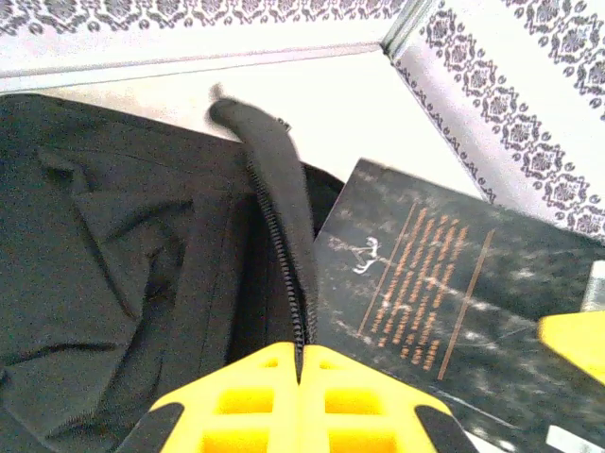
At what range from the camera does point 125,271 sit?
10.76 inches

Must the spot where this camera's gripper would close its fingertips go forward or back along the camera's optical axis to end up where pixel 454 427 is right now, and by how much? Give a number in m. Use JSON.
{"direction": "back", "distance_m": 0.035}

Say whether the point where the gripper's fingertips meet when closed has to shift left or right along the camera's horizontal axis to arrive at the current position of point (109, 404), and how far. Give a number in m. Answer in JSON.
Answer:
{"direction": "left", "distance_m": 0.119}

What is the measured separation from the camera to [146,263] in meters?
0.284

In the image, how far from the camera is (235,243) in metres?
0.318

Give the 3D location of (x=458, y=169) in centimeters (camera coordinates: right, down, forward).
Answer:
(27.6, -10.3, 63.2)

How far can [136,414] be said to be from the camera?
23.8cm

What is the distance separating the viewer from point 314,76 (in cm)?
60.4

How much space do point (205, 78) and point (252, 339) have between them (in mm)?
389

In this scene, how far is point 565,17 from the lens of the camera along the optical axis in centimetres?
51.8

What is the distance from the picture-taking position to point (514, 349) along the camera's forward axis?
0.720 feet

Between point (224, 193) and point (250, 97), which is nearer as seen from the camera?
point (224, 193)

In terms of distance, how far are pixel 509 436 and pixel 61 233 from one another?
1.032ft

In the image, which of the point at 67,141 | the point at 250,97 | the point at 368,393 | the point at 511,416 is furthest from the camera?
the point at 250,97

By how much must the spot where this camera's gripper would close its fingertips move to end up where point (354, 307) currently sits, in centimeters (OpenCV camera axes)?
(3.7, 1.7, 15.0)

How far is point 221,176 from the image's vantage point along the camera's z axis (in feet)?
1.135

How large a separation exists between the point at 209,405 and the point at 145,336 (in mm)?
223

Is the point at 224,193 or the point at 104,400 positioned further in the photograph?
the point at 224,193

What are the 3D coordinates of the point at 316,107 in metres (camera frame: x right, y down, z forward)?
(0.031, -0.190, 0.575)

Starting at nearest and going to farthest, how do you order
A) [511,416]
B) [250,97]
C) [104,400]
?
1. [511,416]
2. [104,400]
3. [250,97]

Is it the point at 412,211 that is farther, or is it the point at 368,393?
the point at 412,211

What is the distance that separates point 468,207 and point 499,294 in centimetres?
6.1

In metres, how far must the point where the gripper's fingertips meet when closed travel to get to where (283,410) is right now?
0.031

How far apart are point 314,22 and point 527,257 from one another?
0.531 metres

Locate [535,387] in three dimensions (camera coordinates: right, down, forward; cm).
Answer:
(13.7, 9.1, 21.1)

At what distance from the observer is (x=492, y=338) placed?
0.735ft

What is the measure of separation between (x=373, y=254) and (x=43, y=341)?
220mm
